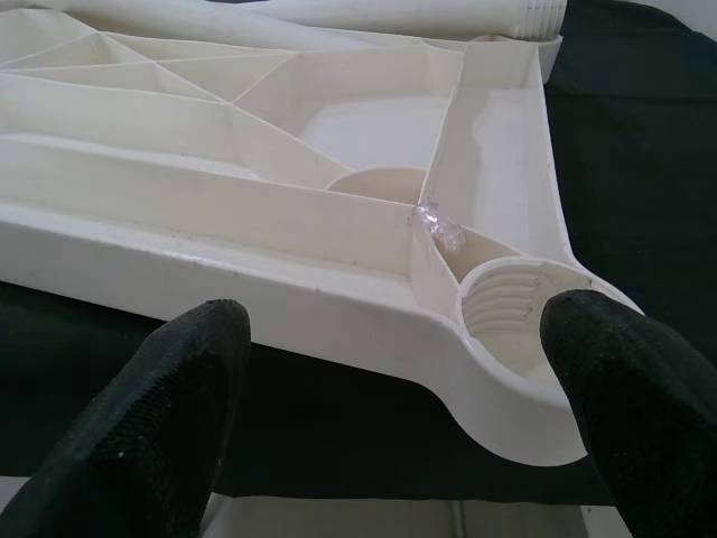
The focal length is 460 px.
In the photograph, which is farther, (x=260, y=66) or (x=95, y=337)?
(x=260, y=66)

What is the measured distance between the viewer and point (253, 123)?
0.680ft

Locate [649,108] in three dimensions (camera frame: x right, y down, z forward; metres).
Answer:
(0.198, -0.109, 0.312)

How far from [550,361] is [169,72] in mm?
252

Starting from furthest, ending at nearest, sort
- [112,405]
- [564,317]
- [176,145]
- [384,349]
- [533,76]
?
[533,76] > [176,145] > [384,349] > [564,317] > [112,405]

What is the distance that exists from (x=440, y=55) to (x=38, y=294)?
0.261m

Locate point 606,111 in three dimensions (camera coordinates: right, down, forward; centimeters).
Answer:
(16.5, -10.4, 30.5)

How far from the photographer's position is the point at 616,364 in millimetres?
73

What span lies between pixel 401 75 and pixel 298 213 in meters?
0.185

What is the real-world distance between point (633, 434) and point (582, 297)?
0.027 metres

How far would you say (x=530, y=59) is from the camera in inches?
12.22

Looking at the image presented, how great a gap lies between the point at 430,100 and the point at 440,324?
226mm

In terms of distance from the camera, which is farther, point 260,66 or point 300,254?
point 260,66

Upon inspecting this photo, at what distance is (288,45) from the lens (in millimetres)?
304

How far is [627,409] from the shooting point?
0.072 m

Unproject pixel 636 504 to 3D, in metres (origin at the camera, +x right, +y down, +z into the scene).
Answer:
(0.043, 0.037, 0.071)

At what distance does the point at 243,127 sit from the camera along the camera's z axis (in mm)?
208

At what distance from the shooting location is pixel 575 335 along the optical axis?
0.085 meters

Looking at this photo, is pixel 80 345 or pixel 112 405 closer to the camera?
pixel 112 405

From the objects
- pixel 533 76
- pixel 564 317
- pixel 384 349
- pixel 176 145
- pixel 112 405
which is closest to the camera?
pixel 112 405

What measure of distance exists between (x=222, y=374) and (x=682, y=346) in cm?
7.6

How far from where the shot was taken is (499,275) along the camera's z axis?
0.385 ft

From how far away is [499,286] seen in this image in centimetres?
11.9
